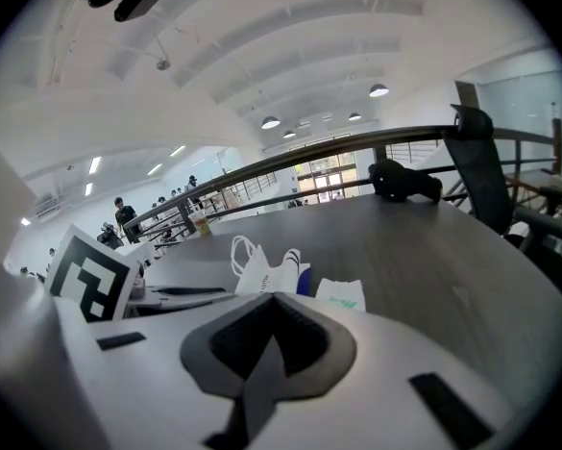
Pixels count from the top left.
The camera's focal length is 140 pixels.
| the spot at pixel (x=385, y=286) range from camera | 0.199 m |
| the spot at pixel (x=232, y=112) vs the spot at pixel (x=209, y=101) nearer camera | the spot at pixel (x=209, y=101) |
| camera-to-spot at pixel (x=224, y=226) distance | 0.786 m |
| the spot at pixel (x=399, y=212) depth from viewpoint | 0.383 m |
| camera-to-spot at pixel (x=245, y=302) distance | 0.092 m |
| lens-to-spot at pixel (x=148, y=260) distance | 1.118 m |
